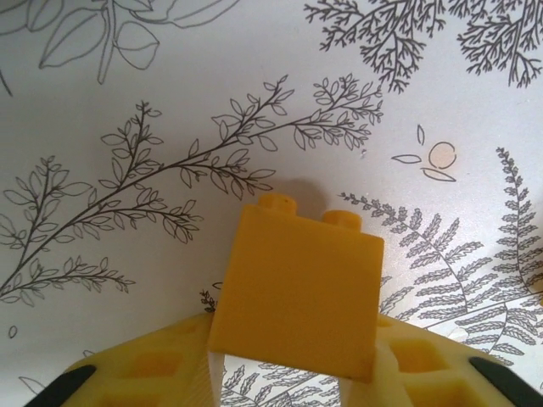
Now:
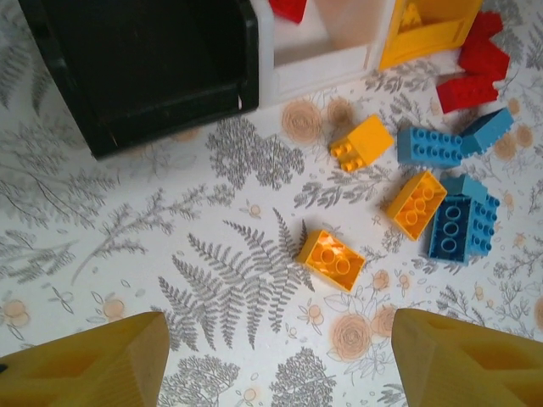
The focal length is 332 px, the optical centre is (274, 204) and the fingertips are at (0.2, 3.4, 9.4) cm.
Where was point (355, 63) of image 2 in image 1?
out of view
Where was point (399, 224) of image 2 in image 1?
out of view
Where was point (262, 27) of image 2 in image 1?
out of view
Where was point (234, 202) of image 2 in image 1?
[379, 133]
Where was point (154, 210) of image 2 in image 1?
[137, 172]
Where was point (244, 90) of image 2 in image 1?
out of view
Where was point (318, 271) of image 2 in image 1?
out of view
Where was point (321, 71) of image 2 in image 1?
out of view
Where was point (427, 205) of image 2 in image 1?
out of view
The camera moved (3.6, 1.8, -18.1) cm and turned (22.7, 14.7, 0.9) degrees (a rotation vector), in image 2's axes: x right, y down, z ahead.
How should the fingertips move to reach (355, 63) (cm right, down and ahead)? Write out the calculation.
Same point in image 1: out of view, so can't triangulate
Depth by eye ≈ 27.7 cm
Right of the camera = (x - centre x) · depth / focal length = (355 - 274) · 27.7 / 332 = 6.8 cm
Down from the camera = (y - centre y) · depth / focal length = (63 - 204) · 27.7 / 332 = -11.8 cm
Offset = (right, down, depth) - fingertips = (6.8, -11.8, 27.7) - (0.2, 3.4, 9.4) = (6.6, -15.2, 18.3) cm
Between the fingers? no
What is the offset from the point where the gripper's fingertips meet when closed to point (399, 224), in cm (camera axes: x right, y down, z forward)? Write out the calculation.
Same point in image 1: out of view, so can't triangulate
Depth by eye ≈ 29.3 cm
Right of the camera = (x - centre x) · depth / focal length = (399 - 274) · 29.3 / 332 = 11.0 cm
Down from the camera = (y - centre y) · depth / focal length = (224 - 204) · 29.3 / 332 = 1.8 cm
Offset = (right, down, depth) - fingertips = (11.0, 1.8, 29.3) - (0.2, 3.4, 9.4) = (10.8, -1.6, 19.9) cm
Between the fingers? no
